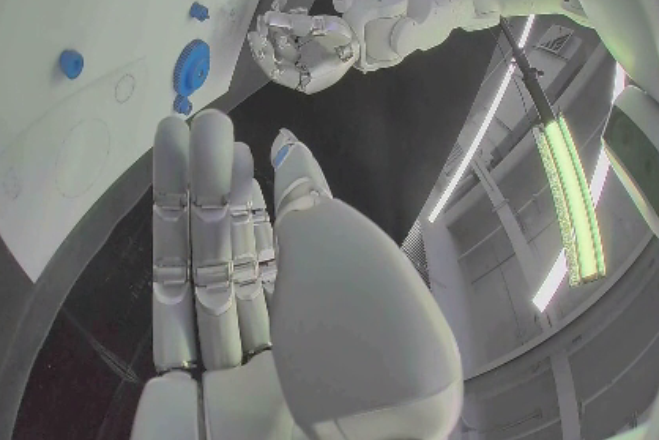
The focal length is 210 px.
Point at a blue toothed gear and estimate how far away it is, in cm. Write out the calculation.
Location: (193, 68)
Edges: (191, 41), (191, 93)
Size in pixels = 93 - 41 = 52 px
Real size ≈ 5.3 cm
Depth = focal length * real size / size in pixels = 210 * 5.3 / 52 = 21.4 cm
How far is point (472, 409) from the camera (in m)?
1.22
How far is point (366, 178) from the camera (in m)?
1.24
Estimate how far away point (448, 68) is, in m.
1.02
